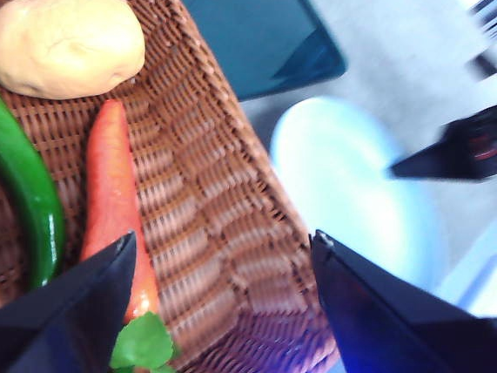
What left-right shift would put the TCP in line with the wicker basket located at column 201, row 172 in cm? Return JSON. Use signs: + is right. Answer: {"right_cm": -1.7}
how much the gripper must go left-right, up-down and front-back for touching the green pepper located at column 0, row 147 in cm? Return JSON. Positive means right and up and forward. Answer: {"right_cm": -11.7, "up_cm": 0.7, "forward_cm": 8.2}
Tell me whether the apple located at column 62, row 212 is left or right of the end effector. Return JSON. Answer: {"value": null}
